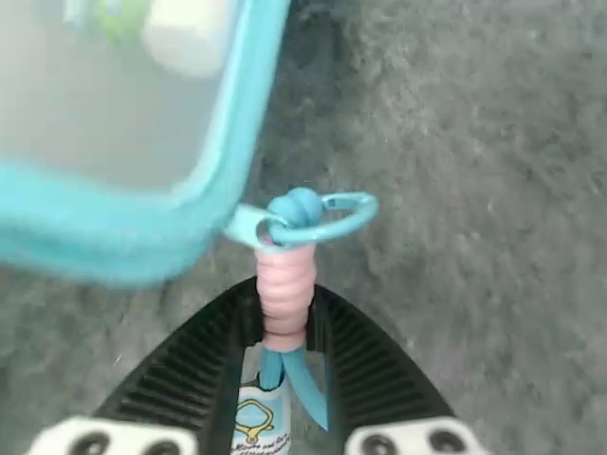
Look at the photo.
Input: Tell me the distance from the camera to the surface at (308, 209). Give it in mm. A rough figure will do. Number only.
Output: 116
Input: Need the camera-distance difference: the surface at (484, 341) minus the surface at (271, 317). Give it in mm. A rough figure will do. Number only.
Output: 49
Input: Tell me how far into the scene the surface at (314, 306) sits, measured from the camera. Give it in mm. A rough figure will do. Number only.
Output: 123
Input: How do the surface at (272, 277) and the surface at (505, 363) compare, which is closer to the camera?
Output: surface at (272, 277)
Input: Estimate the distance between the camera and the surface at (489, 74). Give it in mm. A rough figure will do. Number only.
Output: 165
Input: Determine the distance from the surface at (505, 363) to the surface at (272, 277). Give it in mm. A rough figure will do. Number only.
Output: 112
